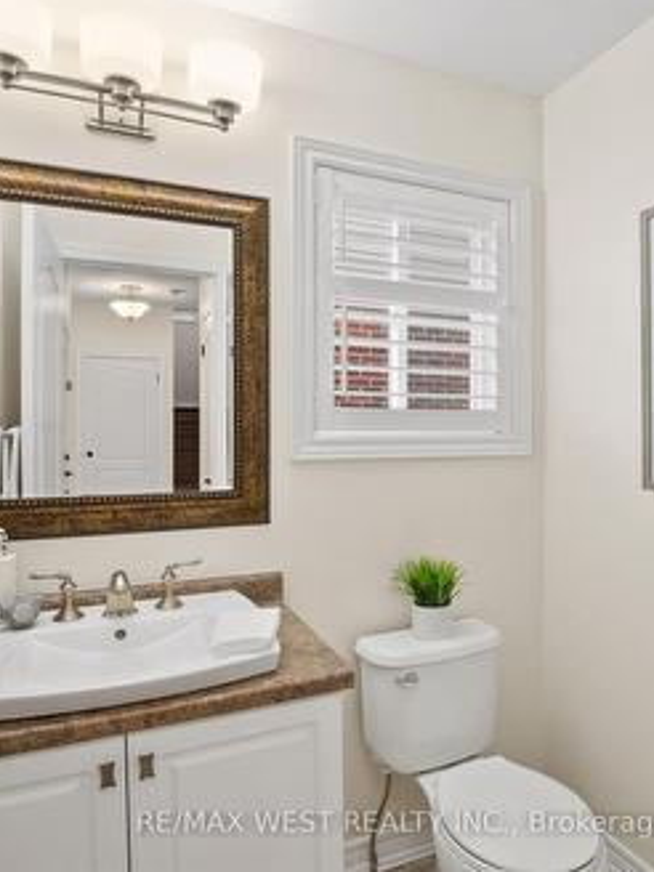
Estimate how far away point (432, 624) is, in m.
1.81
